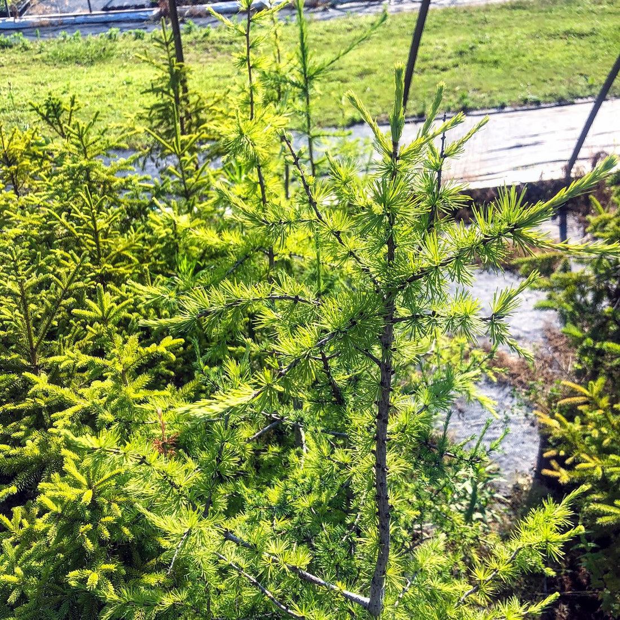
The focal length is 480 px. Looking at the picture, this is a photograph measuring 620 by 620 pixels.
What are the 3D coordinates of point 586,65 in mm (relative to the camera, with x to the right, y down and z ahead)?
(6171, -5466, 10750)

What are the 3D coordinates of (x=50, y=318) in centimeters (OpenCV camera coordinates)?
(-161, 5, 298)

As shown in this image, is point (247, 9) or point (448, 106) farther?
point (448, 106)

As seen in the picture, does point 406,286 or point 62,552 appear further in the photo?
point 62,552

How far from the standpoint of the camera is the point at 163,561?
238 centimetres

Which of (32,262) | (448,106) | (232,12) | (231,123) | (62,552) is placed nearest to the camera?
(62,552)

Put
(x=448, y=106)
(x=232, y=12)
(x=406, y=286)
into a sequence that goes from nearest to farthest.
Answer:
1. (x=406, y=286)
2. (x=448, y=106)
3. (x=232, y=12)

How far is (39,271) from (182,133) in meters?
2.15

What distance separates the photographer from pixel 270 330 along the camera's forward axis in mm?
2971

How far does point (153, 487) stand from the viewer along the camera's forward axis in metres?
1.66

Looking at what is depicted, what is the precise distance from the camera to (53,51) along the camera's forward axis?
1241 cm

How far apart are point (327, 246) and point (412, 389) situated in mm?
1139

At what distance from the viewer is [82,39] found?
13.6 metres

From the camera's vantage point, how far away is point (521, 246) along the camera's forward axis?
1.14 meters

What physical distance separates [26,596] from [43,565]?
1.12 ft

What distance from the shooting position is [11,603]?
2.53 metres

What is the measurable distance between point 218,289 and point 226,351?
29 centimetres

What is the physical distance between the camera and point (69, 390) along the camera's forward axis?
8.02 feet

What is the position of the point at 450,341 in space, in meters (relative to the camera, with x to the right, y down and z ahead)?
(1.02, 0.23, 3.50)

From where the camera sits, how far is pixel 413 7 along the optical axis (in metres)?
14.9

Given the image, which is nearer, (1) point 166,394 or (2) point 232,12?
(1) point 166,394

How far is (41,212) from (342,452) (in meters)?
3.75

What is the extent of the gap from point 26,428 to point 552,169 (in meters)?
7.86
